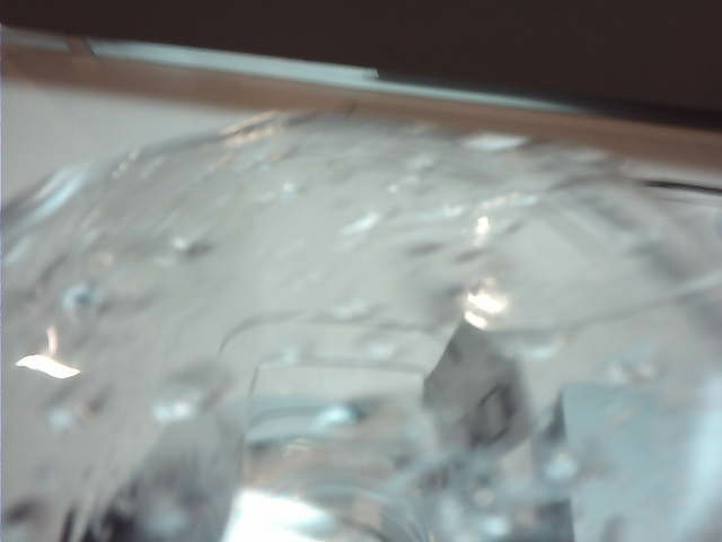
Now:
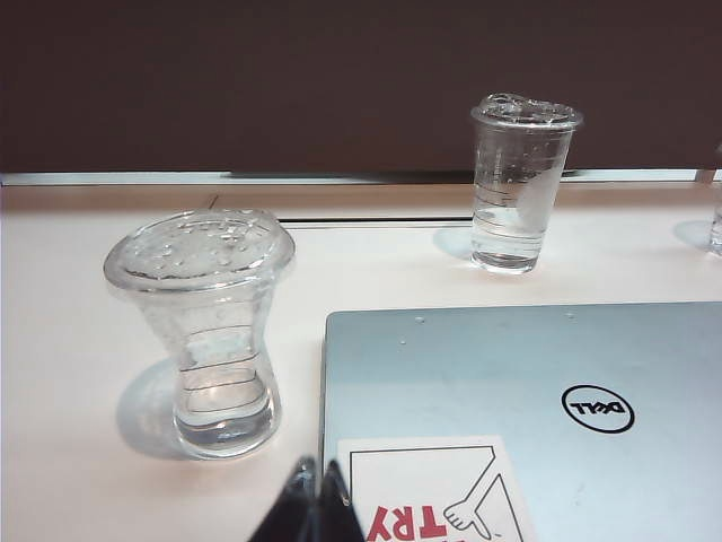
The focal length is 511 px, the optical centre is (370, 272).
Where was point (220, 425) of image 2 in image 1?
out of view
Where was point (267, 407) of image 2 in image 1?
out of view
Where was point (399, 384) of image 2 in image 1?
out of view
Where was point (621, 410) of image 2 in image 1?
out of view
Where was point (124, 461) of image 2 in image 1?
out of view
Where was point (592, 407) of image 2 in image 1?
out of view
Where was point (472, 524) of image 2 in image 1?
out of view
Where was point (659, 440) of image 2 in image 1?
out of view
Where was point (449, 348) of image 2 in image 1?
out of view
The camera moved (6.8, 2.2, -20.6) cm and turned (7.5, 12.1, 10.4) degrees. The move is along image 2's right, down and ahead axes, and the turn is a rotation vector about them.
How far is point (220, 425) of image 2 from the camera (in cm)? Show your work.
Same point in image 1: out of view, so can't triangulate
Depth by eye ≈ 28.5 cm
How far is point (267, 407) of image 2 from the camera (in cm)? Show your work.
Same point in image 1: out of view, so can't triangulate
Depth by eye ≈ 31.5 cm
